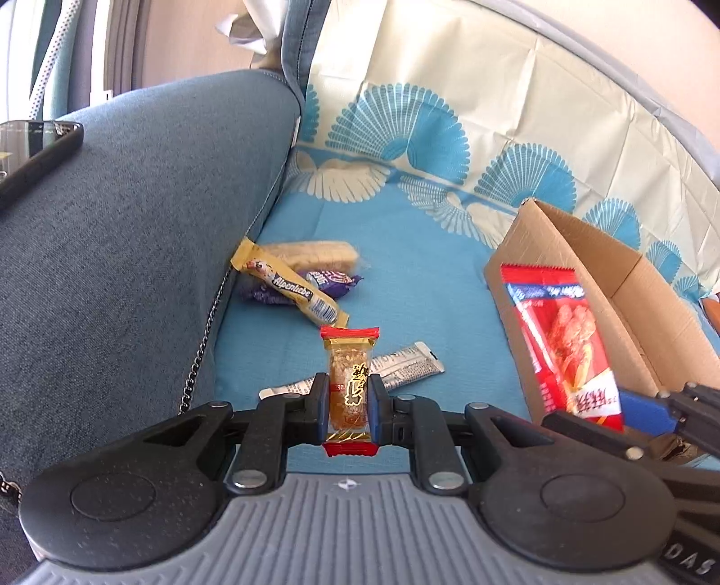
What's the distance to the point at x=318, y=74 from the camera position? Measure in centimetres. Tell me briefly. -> Looks like 48.7 cm.
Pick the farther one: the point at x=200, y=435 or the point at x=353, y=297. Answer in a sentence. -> The more distant is the point at x=353, y=297.
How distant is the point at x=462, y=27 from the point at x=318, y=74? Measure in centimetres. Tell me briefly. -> Around 29.5 cm.
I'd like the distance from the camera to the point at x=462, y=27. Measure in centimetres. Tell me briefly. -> Roughly 44.4 cm.
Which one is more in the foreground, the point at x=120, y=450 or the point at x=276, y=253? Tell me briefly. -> The point at x=120, y=450, by the look of it.
